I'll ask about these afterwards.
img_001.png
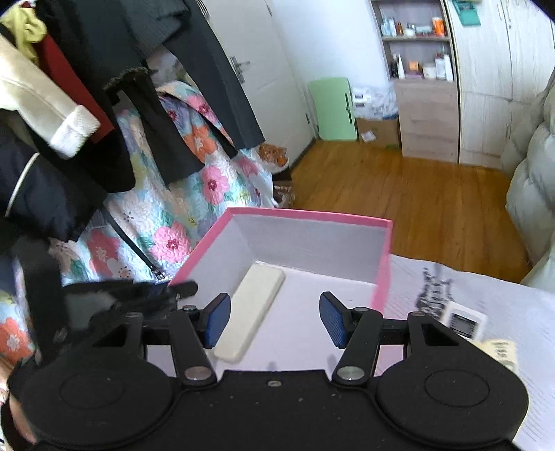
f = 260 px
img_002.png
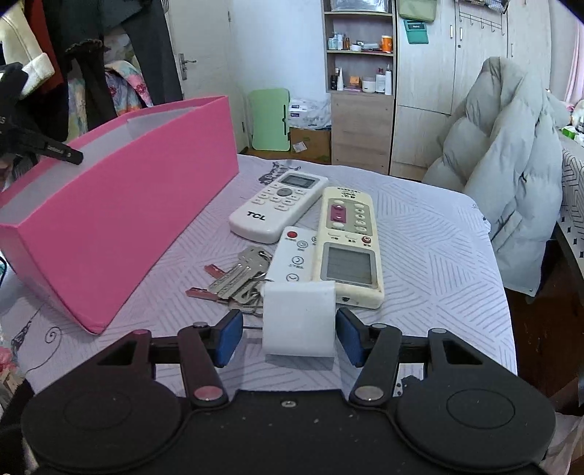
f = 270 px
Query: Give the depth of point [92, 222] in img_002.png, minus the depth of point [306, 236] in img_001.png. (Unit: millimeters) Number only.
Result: -139
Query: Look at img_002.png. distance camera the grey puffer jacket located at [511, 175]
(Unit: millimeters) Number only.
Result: 461
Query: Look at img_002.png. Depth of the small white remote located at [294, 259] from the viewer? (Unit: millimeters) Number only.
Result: 220
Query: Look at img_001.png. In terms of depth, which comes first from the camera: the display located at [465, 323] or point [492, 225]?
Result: display located at [465, 323]
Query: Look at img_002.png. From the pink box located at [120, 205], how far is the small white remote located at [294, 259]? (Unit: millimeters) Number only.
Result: 146
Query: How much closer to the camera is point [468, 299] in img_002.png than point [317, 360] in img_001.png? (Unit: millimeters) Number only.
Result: 81
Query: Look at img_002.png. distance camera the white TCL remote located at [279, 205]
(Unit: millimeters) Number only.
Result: 265
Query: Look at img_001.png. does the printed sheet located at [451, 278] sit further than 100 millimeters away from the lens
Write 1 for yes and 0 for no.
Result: 1
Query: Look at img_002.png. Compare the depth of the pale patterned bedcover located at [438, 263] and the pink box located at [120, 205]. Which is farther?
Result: pale patterned bedcover
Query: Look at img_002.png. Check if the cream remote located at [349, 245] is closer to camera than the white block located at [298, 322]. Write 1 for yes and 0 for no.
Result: 0
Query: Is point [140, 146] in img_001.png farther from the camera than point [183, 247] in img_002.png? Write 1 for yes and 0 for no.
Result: 1
